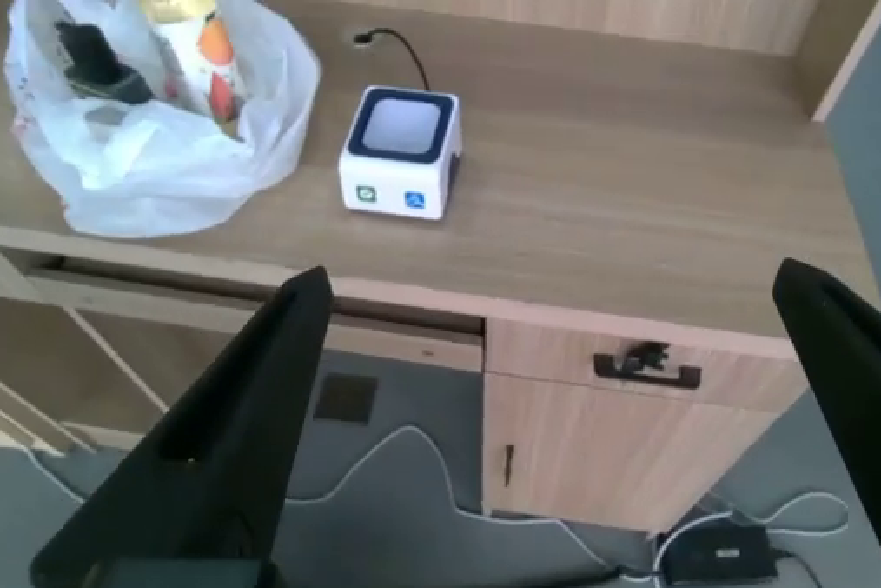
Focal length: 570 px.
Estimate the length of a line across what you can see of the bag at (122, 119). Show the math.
Real size ≈ 26.5 cm
Edge pixels: (16, 119), (308, 119)
Apparent size = 308 - 16 = 292 px
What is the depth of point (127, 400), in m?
0.981
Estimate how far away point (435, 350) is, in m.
0.585
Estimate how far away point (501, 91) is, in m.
0.669
